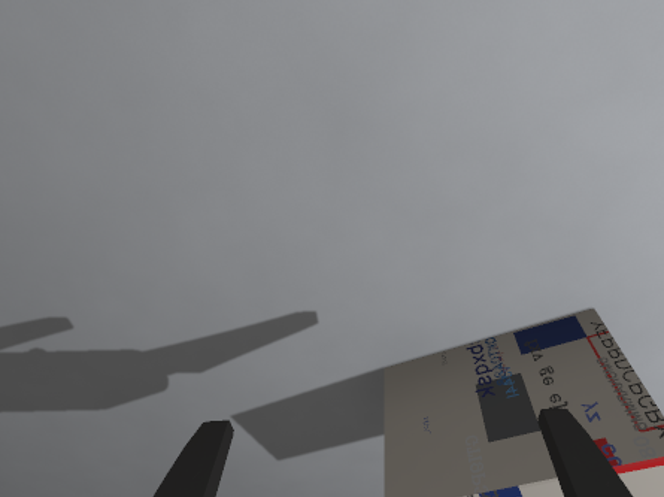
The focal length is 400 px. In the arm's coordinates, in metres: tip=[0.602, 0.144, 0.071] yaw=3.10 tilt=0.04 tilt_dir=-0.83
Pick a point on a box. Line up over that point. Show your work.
Box: at (496, 445)
Going straight down, the gripper lands at: (385, 267)
Gap right in the image ≈ 0.044 m
Gap up in the image ≈ -0.049 m
Image right, in the arm's axes = (cos(yaw), sin(yaw)) = (cos(3.10), sin(3.10)) = (-0.999, 0.042)
Image up, in the arm's axes = (-sin(yaw), cos(yaw)) = (-0.042, -0.999)
Move = gap right · image right + gap up · image up = 0.044 · (-0.999, 0.042) + (-0.049) · (-0.042, -0.999) = (-0.042, 0.051) m
Goal = tip + move = (0.602, 0.144) + (-0.042, 0.051) = (0.560, 0.195) m
Length of the move = √((-0.042)² + 0.051²) = 0.066 m
Lined up before moving (within 0.02 m)? 0.066 ≥ 0.02, so no
